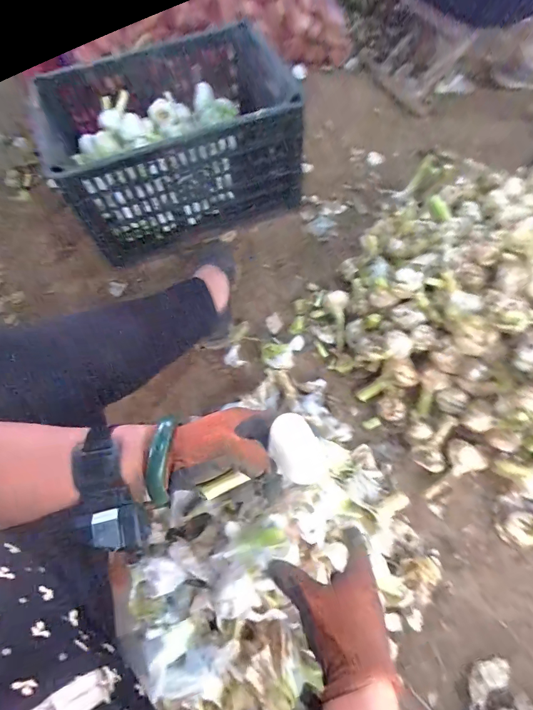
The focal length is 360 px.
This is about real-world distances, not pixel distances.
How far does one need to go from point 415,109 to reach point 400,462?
857 millimetres

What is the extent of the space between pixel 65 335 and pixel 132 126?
40.0cm

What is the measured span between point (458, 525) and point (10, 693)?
58.1 cm

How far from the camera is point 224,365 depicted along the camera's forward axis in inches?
25.91

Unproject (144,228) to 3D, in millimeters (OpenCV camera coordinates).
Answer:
(-224, -232, 655)

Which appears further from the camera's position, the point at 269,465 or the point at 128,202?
the point at 128,202

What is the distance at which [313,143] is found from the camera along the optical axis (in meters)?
0.85

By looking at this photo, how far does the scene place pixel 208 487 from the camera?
30.3 centimetres

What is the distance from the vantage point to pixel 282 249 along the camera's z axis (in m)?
0.74

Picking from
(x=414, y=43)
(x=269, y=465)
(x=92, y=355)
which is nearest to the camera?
(x=269, y=465)

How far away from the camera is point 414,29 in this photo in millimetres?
970

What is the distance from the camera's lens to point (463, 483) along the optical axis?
0.58 metres

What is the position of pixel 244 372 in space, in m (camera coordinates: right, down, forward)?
(-0.041, 0.033, 0.654)

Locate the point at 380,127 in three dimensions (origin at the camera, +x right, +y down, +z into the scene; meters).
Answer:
(0.286, -0.574, 0.901)

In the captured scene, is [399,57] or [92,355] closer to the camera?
[92,355]

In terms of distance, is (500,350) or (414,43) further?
(414,43)

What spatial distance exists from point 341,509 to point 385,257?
17.63 inches

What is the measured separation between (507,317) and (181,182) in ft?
1.79

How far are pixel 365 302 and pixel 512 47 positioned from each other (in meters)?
0.91

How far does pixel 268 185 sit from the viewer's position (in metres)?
0.70

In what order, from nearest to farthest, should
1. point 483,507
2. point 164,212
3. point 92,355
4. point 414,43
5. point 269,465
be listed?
1. point 269,465
2. point 483,507
3. point 164,212
4. point 92,355
5. point 414,43

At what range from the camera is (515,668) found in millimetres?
478

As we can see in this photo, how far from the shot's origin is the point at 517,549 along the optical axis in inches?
20.44
